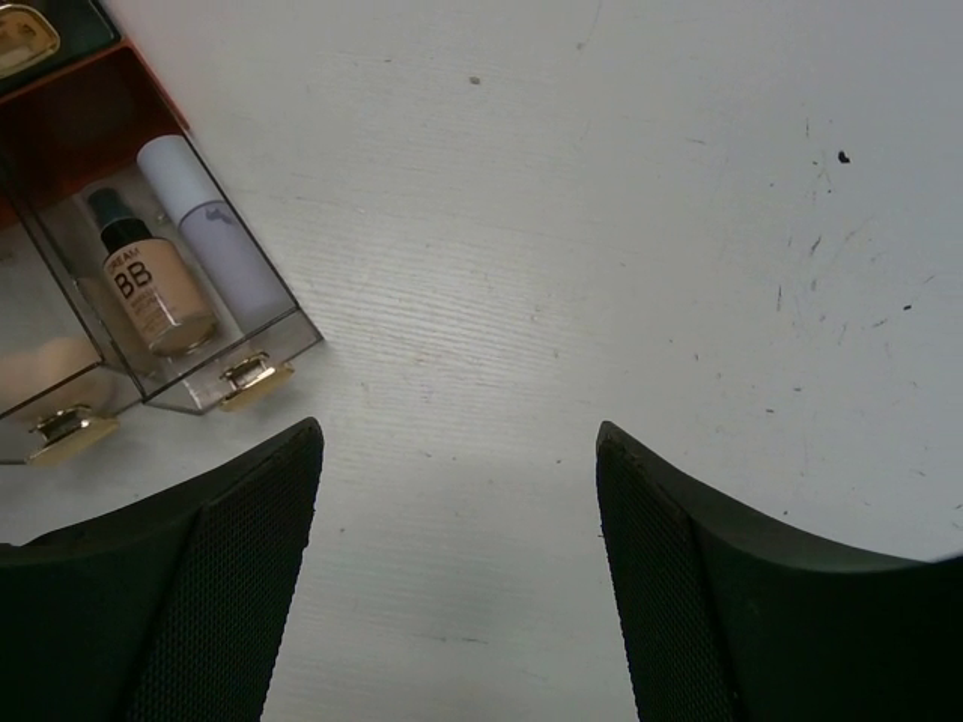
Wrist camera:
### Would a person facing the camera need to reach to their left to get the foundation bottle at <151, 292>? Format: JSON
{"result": "no"}

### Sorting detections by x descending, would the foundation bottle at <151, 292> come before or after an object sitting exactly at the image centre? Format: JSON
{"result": "after"}

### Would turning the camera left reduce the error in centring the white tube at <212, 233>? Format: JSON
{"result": "yes"}

